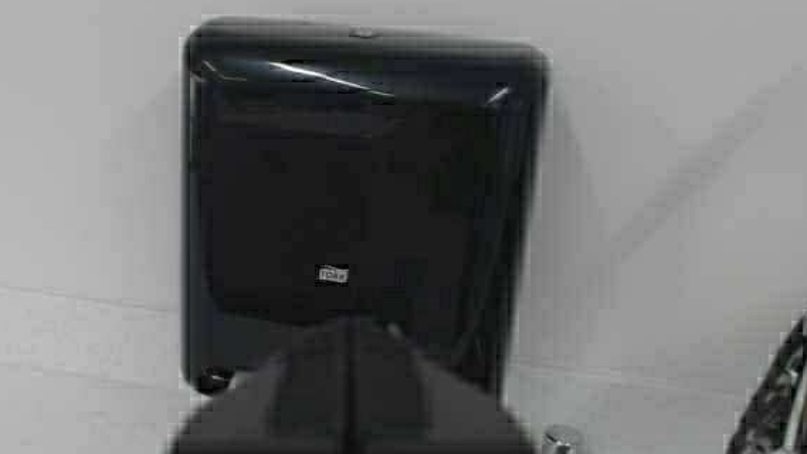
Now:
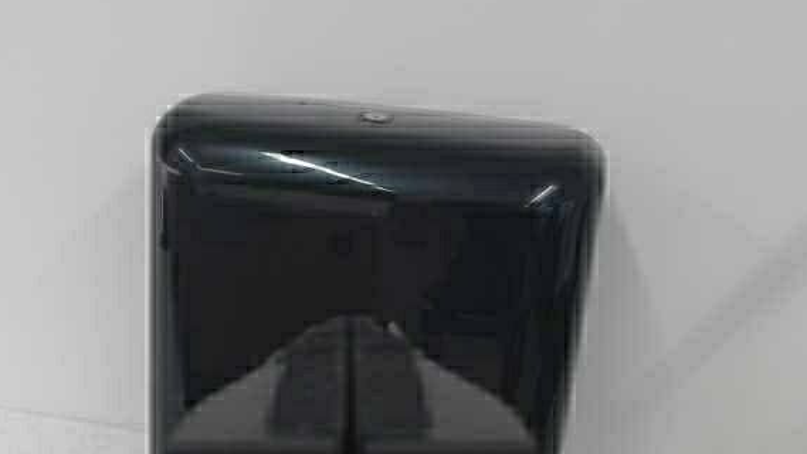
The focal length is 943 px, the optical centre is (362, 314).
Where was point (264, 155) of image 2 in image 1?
[274, 65]
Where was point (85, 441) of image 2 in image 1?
[118, 321]
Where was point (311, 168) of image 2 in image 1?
[313, 76]
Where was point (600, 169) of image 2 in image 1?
[543, 75]
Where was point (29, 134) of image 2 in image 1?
[68, 53]
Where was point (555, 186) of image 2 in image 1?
[508, 89]
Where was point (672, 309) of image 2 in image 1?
[612, 201]
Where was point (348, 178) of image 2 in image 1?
[342, 83]
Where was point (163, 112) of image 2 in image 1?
[189, 34]
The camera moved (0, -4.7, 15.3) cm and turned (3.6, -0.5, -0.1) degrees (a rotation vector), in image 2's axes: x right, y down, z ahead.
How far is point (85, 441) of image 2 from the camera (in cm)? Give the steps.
Match in image 1: (118, 321)
Lens distortion: small
Without the rotation = (118, 321) rotated by (-3.6, 0.5, 0.1) degrees = (126, 380)
Shift in y = 380 − 441 = -61 px
Pixels from centre = 380 − 314 = 66 px
Depth = (focal length × move down − pixels from centre × move ahead) ÷ shift = (943 × (-4.7) − 66 × 15.3) ÷ (-61) = (-4432.1 − 1009.8) ÷ (-61) = -5441.9 ÷ (-61) = 89.2 cm
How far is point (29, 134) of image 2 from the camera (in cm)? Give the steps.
Match in image 1: (68, 53)
Lens distortion: small
Without the rotation = (68, 53) rotated by (-3.6, 0.5, 0.1) degrees = (82, 116)
Shift in x = 82 − 29 = 53 px
Pixels from centre = 82 − 362 = -280 px
Depth = (focal length × move right − pixels from centre × move ahead) ÷ shift = (943 × 0 − (-280) × 15.3) ÷ 53 = (0 − (-4284)) ÷ 53 = 4284 ÷ 53 = 80.8 cm
